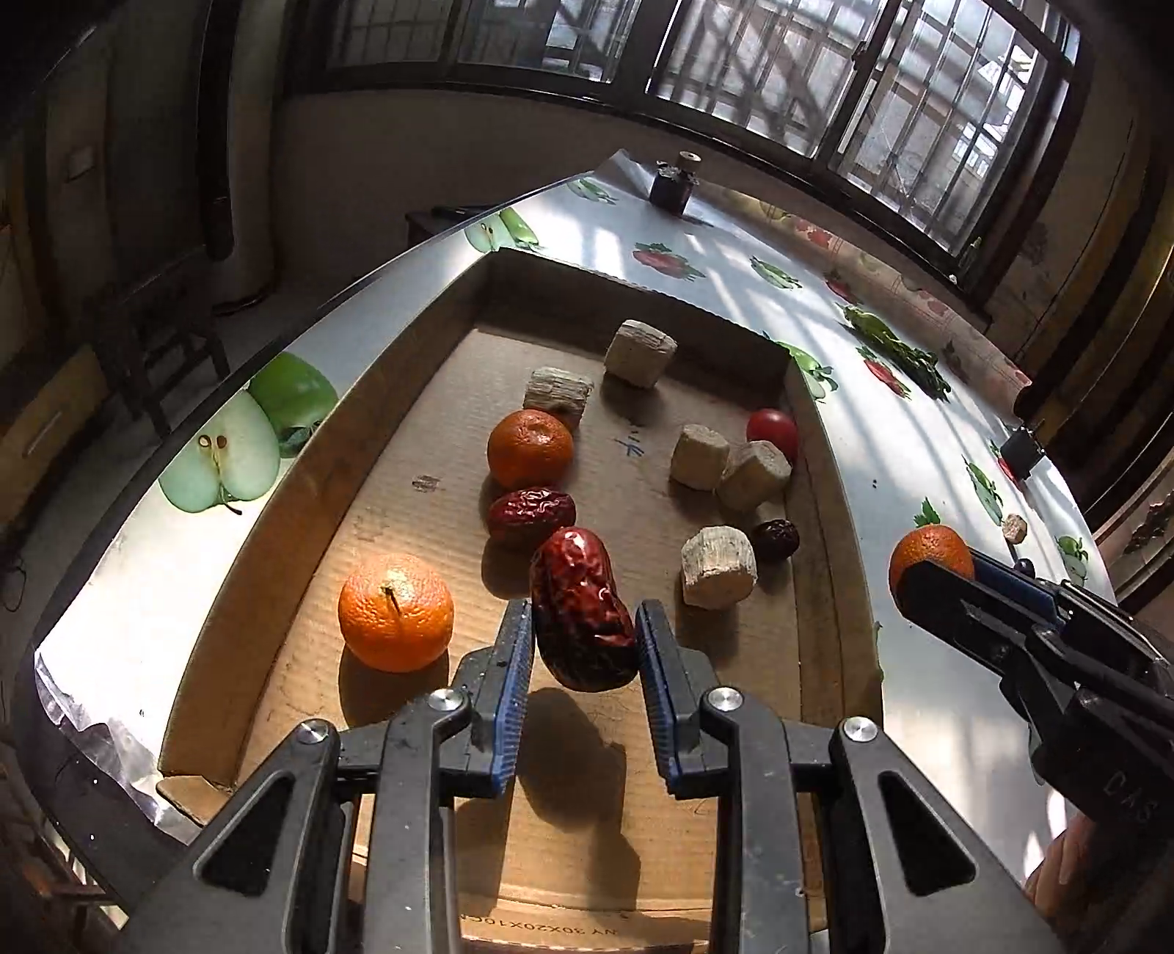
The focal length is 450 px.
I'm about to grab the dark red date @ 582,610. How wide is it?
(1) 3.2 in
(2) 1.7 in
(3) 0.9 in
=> 3
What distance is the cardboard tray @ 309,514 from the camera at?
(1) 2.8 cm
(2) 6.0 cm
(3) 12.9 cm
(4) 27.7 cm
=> 3
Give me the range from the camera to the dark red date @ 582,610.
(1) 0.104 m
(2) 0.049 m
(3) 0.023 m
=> 1
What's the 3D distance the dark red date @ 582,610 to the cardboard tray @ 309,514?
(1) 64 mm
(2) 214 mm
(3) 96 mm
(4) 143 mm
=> 3
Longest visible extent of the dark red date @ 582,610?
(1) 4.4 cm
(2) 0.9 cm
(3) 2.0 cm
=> 1
